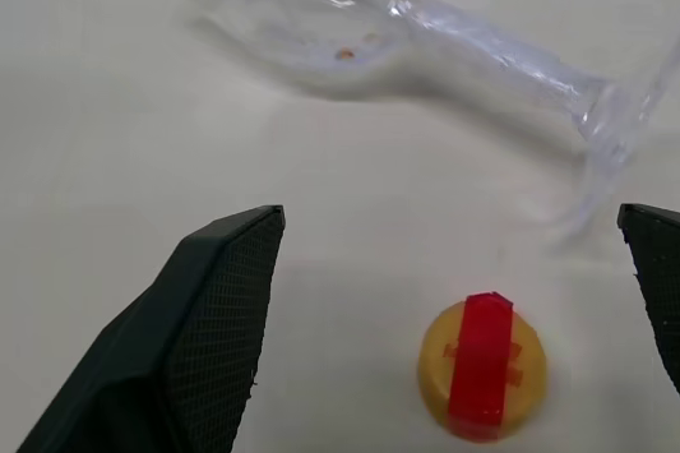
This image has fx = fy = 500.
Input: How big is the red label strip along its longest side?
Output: about 30mm
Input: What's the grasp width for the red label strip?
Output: about 11mm
